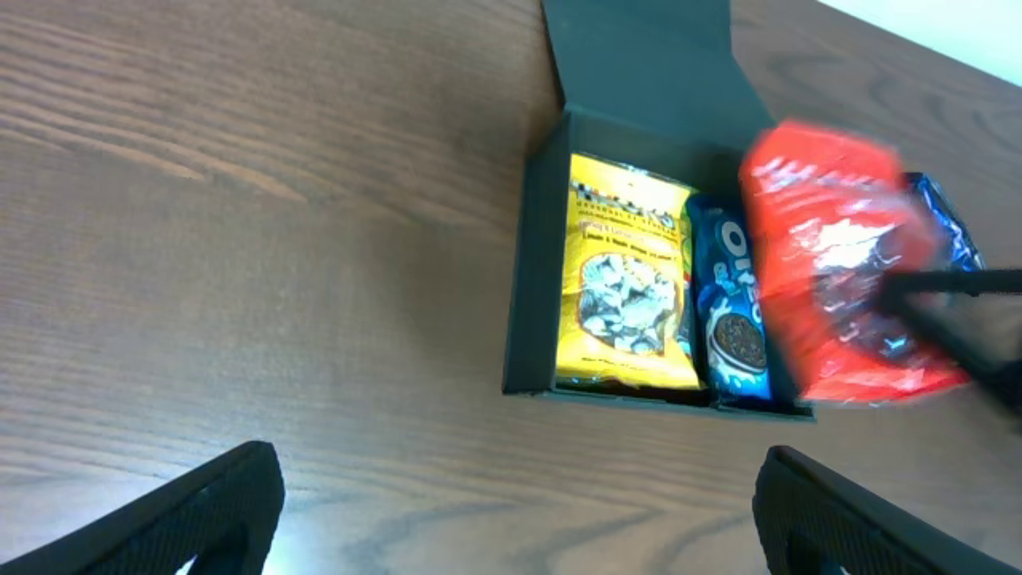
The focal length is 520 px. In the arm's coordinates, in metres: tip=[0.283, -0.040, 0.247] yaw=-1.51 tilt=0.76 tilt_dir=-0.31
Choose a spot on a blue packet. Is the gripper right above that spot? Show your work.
Blue packet: at (725, 281)
Spot straight below the gripper: (378, 430)
Offset right in the picture ~ 0.244 m
Offset up in the picture ~ 0.110 m
Picture right, in the arm's axes = (cos(yaw), sin(yaw)) = (cos(-1.51), sin(-1.51)) = (0.061, -0.998)
Picture up, in the arm's axes = (-sin(yaw), cos(yaw)) = (0.998, 0.061)
Move = offset right * picture right + offset up * picture up = 0.244 * (0.061, -0.998) + 0.110 * (0.998, 0.061) = (0.125, -0.237) m
Target = tip + move = (0.283, -0.040) + (0.125, -0.237) = (0.408, -0.277) m
Length of the move = sqrt(0.125**2 + (-0.237)**2) = 0.268 m
Lined up (within 0.02 m)? 0.268 >= 0.02, so no
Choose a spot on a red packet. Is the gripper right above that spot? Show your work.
Red packet: at (839, 229)
Spot straight below the gripper: (378, 430)
Offset right in the picture ~ 0.210 m
Offset up in the picture ~ 0.105 m
Picture right, in the arm's axes = (cos(yaw), sin(yaw)) = (cos(-1.51), sin(-1.51)) = (0.061, -0.998)
Picture up, in the arm's axes = (-sin(yaw), cos(yaw)) = (0.998, 0.061)
Move = offset right * picture right + offset up * picture up = 0.210 * (0.061, -0.998) + 0.105 * (0.998, 0.061) = (0.118, -0.203) m
Target = tip + move = (0.283, -0.040) + (0.118, -0.203) = (0.401, -0.243) m
Length of the move = sqrt(0.118**2 + (-0.203)**2) = 0.235 m
Lined up (within 0.02 m)? 0.235 >= 0.02, so no
